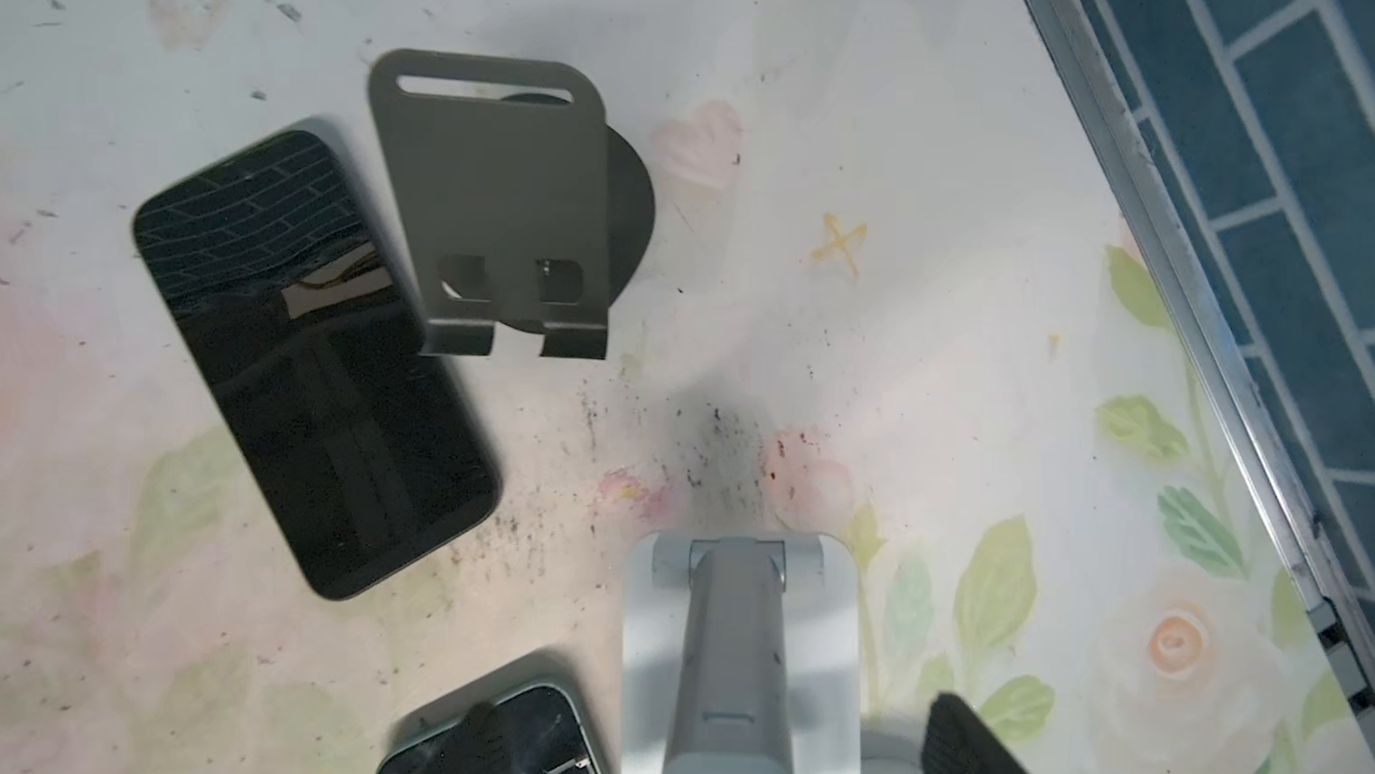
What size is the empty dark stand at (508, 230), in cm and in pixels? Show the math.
Physical size ≈ 7.8 cm
Edges: (506, 326), (513, 58)
Size in the image = sqrt((513 - 506)^2 + (326 - 58)^2) = 268 px
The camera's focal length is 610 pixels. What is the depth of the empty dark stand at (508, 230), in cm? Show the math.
Depth = focal length * physical size / size in the image = 610 * 7.8 / 268 = 17.8 cm
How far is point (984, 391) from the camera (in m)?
0.250
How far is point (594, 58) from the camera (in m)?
0.243
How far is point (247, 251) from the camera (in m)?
0.218
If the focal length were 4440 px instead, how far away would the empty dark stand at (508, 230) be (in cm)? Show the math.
Depth = focal length * physical size / size in the image = 4440 * 7.8 / 268 = 129.2 cm
